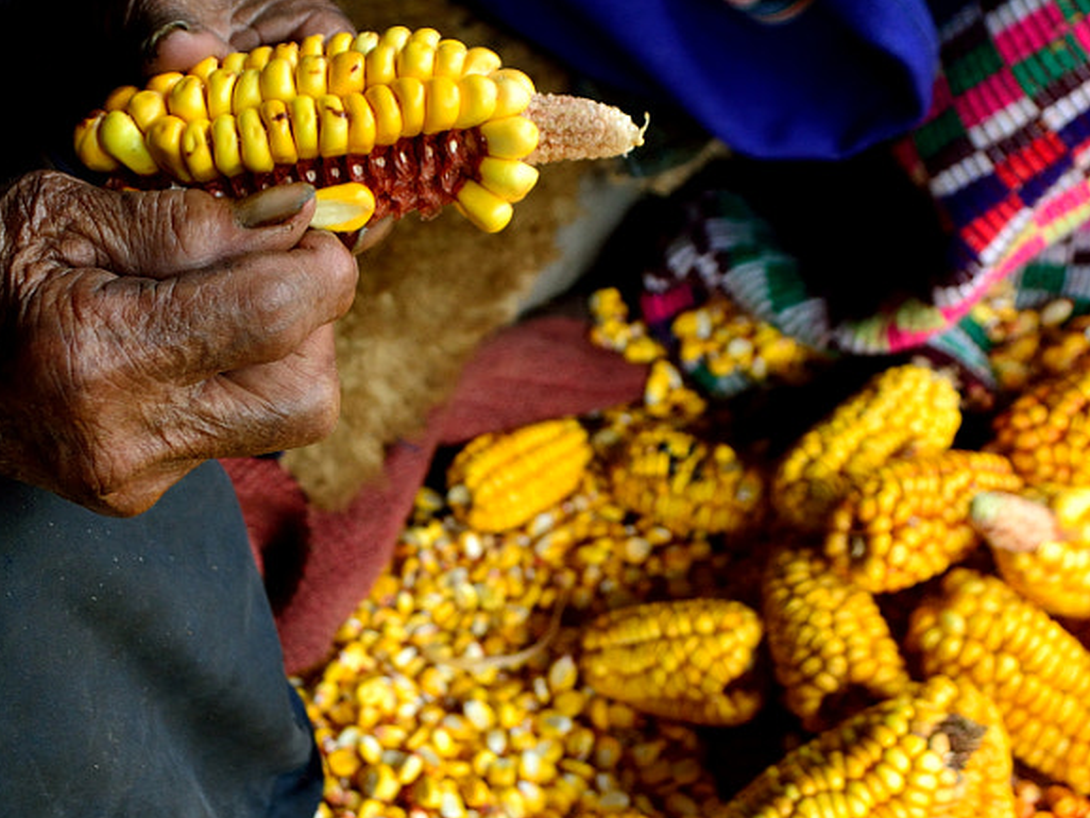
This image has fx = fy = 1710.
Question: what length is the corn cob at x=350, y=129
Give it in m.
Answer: about 0.145 m

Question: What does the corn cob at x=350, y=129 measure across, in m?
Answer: about 0.050 m

